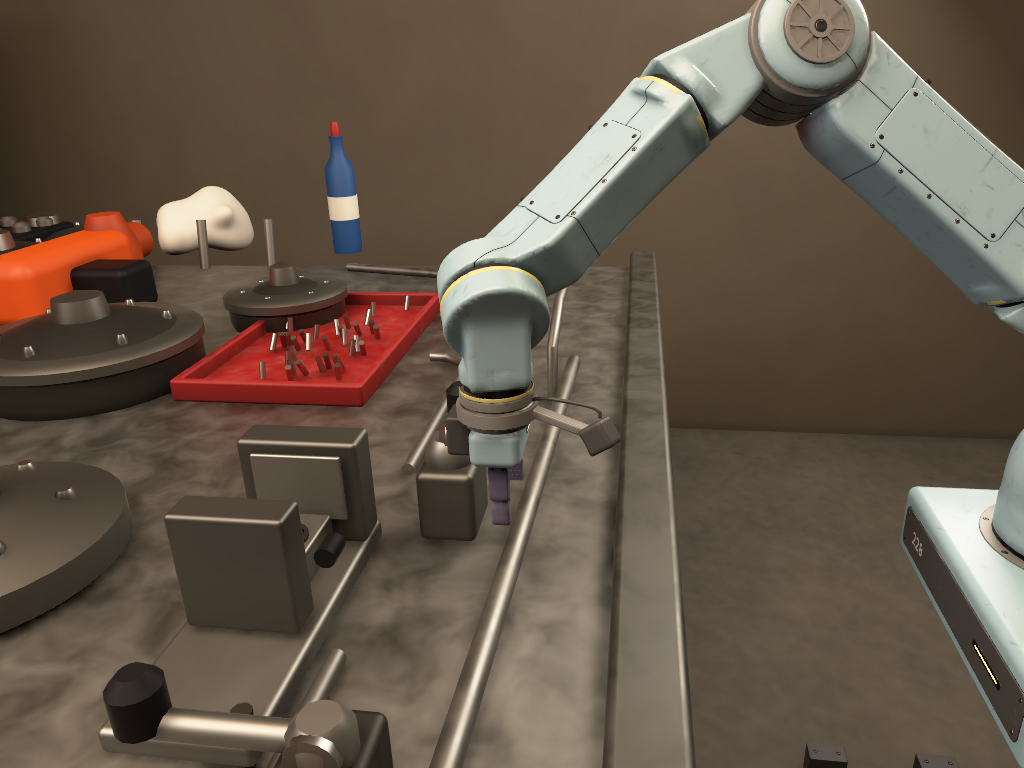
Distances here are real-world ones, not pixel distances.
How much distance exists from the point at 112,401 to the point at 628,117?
0.882m

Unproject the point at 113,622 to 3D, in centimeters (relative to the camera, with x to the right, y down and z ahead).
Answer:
(-35.8, 21.4, 70.4)

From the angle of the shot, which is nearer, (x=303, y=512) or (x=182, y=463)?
(x=303, y=512)

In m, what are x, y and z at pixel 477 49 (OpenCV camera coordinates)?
(-0.114, -1.107, 2.596)

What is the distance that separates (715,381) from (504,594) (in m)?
2.349

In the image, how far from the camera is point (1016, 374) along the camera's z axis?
2.729 meters

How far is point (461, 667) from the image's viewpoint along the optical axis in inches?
25.05

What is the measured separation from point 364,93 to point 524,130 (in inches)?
22.41

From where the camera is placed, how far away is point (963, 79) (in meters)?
2.418

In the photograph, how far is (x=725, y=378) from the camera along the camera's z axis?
2.893 meters

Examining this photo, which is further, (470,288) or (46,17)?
(46,17)

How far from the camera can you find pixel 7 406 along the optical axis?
3.673 feet

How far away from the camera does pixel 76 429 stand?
1.098 meters

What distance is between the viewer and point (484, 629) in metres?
0.644

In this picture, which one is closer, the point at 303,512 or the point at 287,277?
the point at 303,512

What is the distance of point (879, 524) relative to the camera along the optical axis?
7.672ft

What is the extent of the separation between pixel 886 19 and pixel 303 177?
6.513 feet

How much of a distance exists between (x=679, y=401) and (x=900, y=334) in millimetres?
793

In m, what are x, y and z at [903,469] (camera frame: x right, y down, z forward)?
(1.319, 0.288, 2.642)

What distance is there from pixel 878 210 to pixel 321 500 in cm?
57.3

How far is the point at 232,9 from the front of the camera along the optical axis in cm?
266.5

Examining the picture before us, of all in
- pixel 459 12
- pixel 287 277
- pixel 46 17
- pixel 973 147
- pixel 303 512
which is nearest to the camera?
pixel 973 147

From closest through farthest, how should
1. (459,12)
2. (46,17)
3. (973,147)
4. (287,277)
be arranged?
(973,147), (287,277), (459,12), (46,17)
